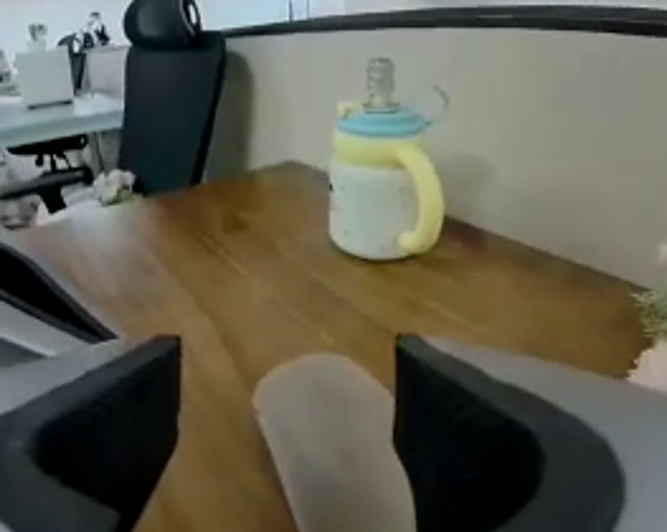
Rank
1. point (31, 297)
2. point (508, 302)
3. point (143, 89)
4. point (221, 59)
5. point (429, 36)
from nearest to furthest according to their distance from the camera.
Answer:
1. point (31, 297)
2. point (508, 302)
3. point (429, 36)
4. point (221, 59)
5. point (143, 89)

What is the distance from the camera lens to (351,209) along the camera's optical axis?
412 mm

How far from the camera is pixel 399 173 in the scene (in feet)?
1.250

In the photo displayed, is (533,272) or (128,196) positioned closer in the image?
(533,272)

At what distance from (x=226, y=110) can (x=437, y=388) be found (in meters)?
0.927

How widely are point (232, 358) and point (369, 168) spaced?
223mm

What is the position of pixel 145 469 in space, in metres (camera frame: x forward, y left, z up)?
(0.096, 0.047, -0.057)

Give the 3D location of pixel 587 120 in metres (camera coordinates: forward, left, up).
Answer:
(0.366, -0.285, 0.142)

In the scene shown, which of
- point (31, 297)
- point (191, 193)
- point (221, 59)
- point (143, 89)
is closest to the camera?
point (31, 297)

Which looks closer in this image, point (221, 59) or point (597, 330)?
point (597, 330)

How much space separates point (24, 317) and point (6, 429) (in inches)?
2.27

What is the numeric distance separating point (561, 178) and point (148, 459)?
1.524ft

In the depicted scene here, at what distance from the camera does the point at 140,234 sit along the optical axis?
48.2 cm

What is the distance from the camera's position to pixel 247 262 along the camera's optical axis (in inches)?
17.16

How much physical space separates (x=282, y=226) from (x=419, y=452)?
42.6 cm

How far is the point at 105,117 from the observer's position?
128.3 centimetres

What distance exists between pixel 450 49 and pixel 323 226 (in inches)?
11.56

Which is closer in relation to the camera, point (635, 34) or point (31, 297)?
point (31, 297)

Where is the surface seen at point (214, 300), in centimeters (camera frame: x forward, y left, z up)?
(37.7, 11.6, -3.7)

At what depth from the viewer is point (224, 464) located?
0.781ft

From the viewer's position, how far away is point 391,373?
0.305 meters

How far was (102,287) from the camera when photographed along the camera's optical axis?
0.381 m

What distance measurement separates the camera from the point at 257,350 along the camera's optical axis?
32.4cm
